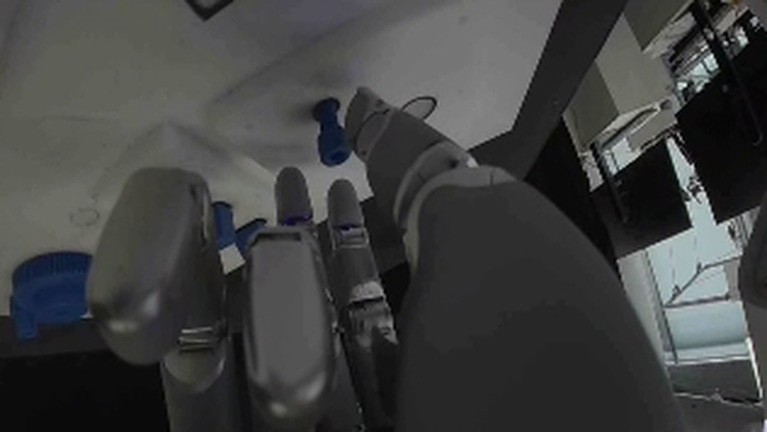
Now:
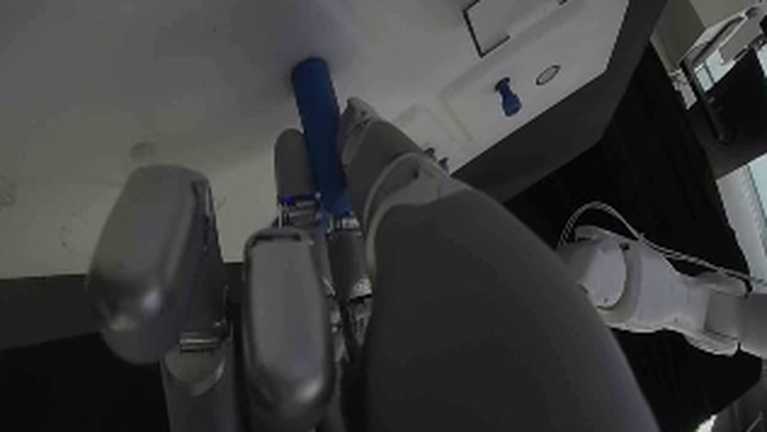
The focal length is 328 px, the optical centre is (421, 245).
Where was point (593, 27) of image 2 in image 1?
[495, 52]
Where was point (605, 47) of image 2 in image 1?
[512, 100]
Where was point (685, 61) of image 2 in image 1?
[595, 144]
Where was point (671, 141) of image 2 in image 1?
[574, 220]
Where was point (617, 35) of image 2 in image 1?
[531, 79]
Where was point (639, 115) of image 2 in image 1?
[544, 190]
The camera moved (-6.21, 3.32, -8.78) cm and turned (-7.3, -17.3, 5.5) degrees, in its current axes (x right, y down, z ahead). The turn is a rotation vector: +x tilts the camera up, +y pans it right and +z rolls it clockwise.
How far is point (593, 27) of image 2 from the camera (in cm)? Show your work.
Match in image 1: (495, 52)
Lens distortion: too large to triangulate
Depth: about 21.4 cm
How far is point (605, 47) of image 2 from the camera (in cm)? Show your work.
Match in image 1: (512, 100)
Lens distortion: too large to triangulate
Depth: about 25.8 cm
